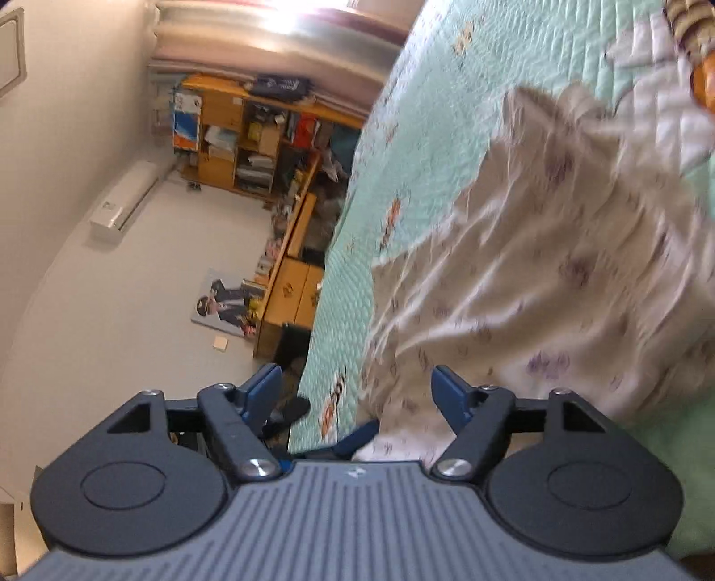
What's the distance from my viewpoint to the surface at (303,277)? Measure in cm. 183 centimetres
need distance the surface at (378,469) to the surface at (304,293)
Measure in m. 1.75 metres
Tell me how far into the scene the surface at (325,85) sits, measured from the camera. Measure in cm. 208 centimetres
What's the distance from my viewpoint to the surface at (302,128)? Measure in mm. 2208 millimetres
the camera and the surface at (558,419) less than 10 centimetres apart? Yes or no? Yes
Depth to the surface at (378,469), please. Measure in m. 0.06 metres
